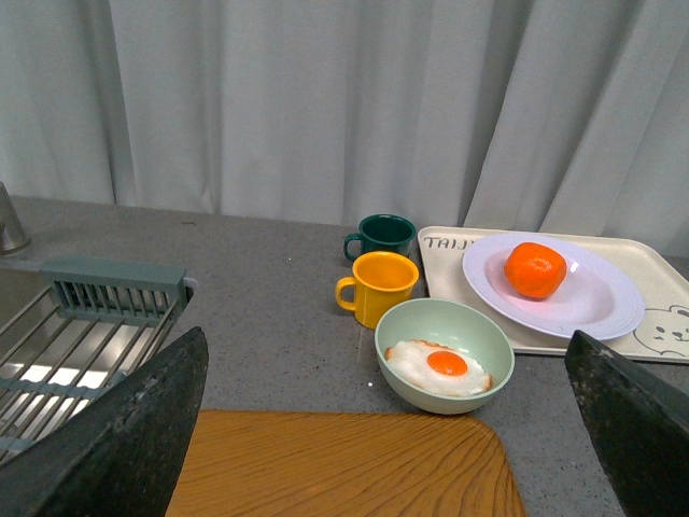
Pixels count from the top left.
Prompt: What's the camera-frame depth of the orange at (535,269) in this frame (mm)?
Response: 541 millimetres

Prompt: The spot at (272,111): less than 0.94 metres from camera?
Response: yep

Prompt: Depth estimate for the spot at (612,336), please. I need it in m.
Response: 0.497 metres

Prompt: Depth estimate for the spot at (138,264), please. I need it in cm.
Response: 59.6 centimetres

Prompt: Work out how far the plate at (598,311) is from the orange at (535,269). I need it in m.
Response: 0.107 metres

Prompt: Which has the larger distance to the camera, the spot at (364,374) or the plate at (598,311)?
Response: the plate at (598,311)

